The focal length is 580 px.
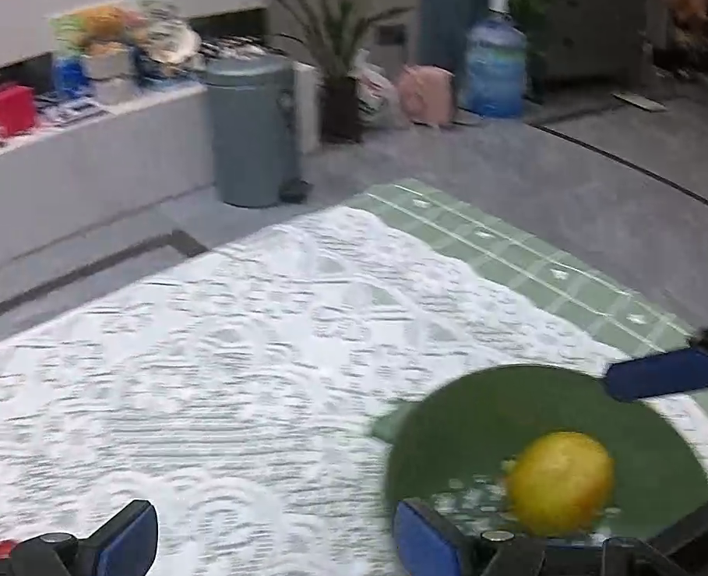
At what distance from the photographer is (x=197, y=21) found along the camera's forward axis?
1732 millimetres

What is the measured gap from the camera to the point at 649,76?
3.234 meters

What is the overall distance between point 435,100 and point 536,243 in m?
1.664

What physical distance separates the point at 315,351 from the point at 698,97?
4222 millimetres

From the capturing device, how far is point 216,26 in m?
1.785

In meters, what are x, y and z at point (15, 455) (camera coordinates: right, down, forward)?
(-0.253, 0.121, 0.371)

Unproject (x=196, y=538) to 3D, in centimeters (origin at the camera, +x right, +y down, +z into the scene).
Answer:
(-9.6, 15.5, 32.7)

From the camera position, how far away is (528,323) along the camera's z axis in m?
0.522

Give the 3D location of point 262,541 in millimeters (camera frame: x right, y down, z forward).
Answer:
(-54, 154, 329)

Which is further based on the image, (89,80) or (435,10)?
(435,10)

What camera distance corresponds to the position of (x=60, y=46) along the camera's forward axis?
145.5cm

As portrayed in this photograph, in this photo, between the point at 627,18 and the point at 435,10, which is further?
the point at 627,18

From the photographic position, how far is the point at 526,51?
2415 millimetres

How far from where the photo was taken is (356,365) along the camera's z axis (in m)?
0.468

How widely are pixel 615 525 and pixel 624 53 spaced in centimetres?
341.8

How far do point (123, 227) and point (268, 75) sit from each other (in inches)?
22.84

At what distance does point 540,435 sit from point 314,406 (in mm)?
168

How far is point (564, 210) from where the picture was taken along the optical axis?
1.687 metres

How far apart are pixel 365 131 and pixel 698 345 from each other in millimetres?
2043

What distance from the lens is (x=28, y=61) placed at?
1.436 m

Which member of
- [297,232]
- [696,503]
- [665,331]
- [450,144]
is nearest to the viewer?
[696,503]

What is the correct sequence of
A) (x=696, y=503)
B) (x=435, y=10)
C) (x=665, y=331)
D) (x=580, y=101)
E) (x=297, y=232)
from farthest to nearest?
(x=580, y=101) > (x=435, y=10) > (x=297, y=232) > (x=665, y=331) > (x=696, y=503)

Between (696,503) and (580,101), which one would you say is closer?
(696,503)
